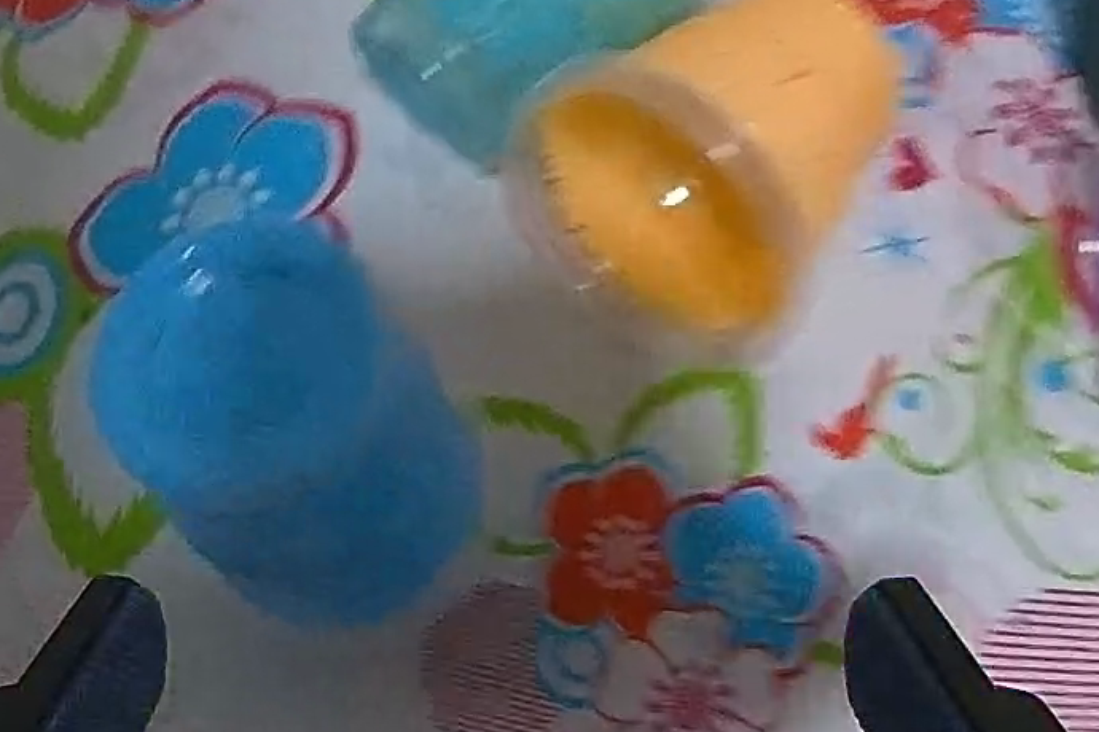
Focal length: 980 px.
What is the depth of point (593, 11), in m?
0.228
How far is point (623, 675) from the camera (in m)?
0.205
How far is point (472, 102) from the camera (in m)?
0.230
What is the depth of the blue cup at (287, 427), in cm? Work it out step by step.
Physical size ≈ 5.0 cm
Edges: (172, 517), (410, 333)
Apparent size = √((410 - 172)² + (517 - 333)²) = 301 px
Distance = focal length · physical size / apparent size = 980 · 5.0 / 301 = 16.3 cm
